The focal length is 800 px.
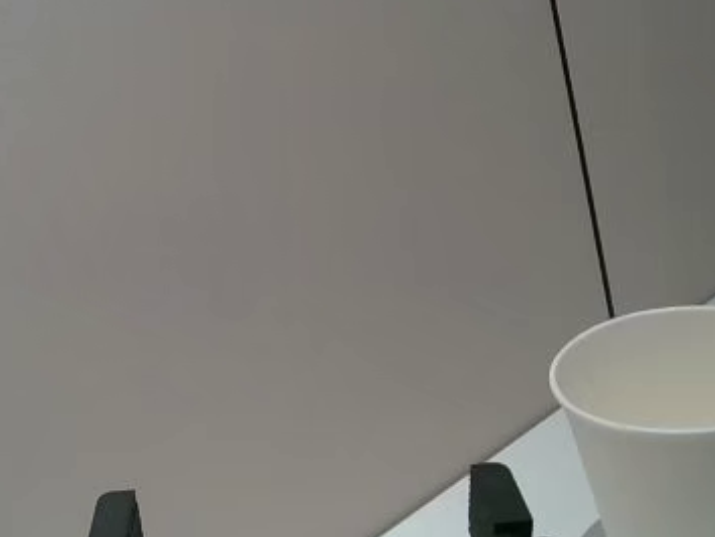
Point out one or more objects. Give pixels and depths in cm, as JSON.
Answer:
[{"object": "cup", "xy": [695, 483], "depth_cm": 26.5}]

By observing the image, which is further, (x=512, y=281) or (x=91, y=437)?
(x=512, y=281)

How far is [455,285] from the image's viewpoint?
0.431 meters

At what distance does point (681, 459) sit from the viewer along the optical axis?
0.261 metres

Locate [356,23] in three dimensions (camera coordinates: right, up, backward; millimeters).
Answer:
(-1, 115, -371)

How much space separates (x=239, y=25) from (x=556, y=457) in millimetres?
290

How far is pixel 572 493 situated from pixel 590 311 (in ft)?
0.392

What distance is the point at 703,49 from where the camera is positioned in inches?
20.85

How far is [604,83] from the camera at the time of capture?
47.9 cm

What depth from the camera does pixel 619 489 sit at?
281 mm

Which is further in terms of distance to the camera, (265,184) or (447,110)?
(447,110)

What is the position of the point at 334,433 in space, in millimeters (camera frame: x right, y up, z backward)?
(-12, -81, -397)

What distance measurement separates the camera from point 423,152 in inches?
15.96

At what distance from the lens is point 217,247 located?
0.344 metres

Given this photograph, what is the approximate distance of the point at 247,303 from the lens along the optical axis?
0.358 meters

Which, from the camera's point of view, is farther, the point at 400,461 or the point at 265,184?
the point at 400,461

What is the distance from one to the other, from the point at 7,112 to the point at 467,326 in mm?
262

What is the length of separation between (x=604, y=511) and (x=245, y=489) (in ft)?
0.521
